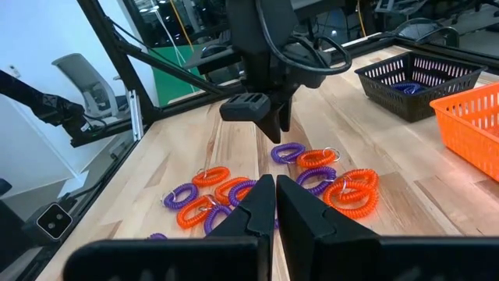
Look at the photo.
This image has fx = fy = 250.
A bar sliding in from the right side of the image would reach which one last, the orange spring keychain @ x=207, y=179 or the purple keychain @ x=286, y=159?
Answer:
The orange spring keychain.
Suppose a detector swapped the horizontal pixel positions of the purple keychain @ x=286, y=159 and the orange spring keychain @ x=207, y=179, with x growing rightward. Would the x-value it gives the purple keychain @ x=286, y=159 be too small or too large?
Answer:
Too small.
